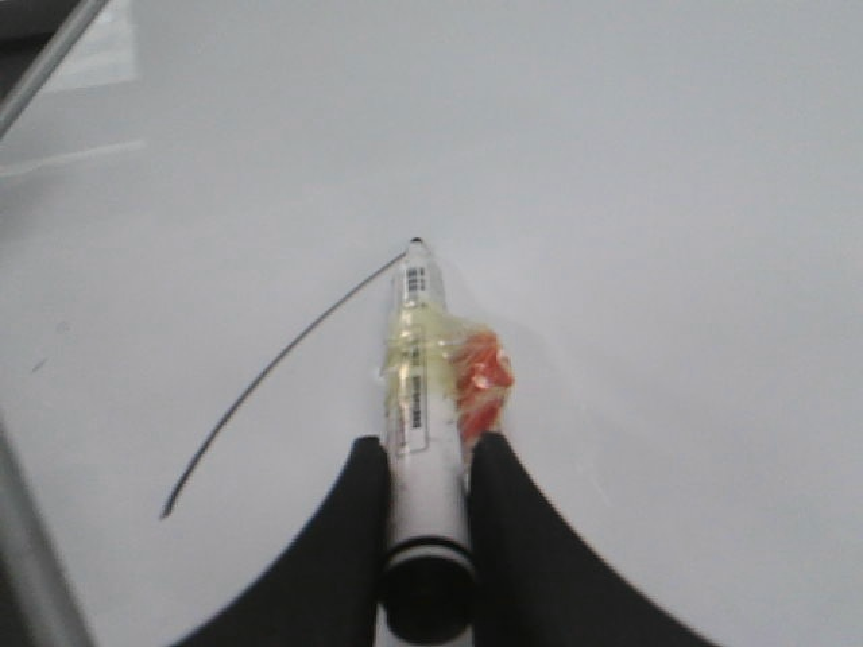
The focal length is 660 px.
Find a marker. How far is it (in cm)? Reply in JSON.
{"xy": [426, 585], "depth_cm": 9.5}
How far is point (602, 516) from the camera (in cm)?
17.1
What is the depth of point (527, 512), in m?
0.09
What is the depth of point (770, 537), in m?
0.15
